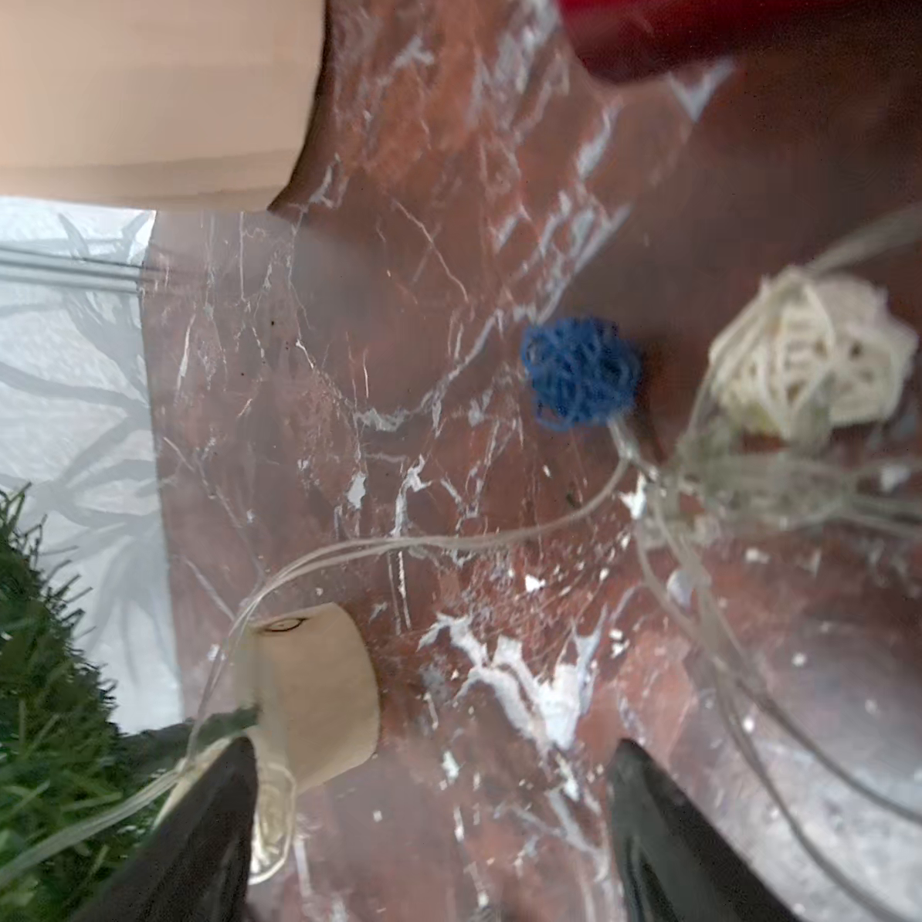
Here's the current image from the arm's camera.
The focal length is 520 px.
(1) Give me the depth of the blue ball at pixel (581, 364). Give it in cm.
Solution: 12.4 cm.
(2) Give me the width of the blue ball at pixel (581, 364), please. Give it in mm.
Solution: 27 mm.
